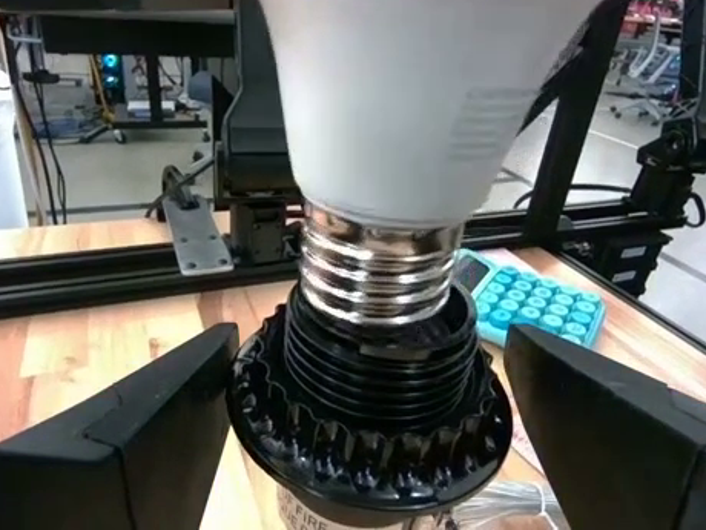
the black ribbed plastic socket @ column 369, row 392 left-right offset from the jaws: 0.4cm left
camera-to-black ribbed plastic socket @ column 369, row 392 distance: 7.9cm
